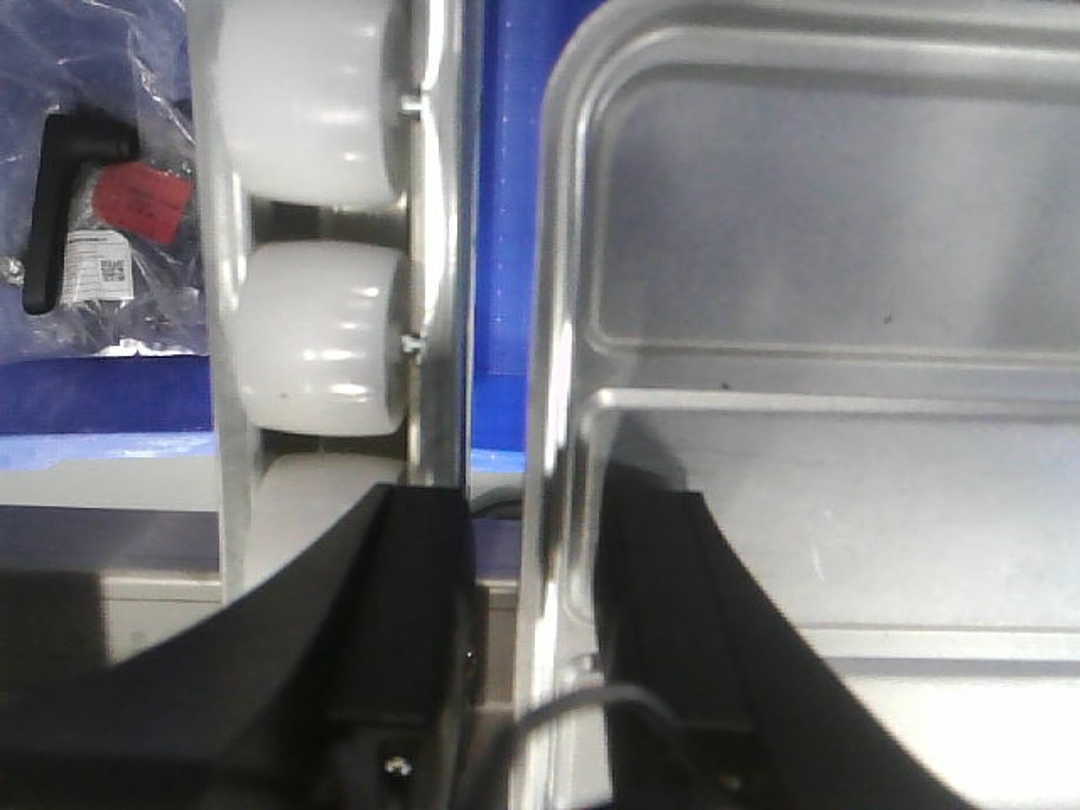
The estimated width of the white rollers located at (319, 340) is one inch.
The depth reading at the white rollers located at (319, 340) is five inches.
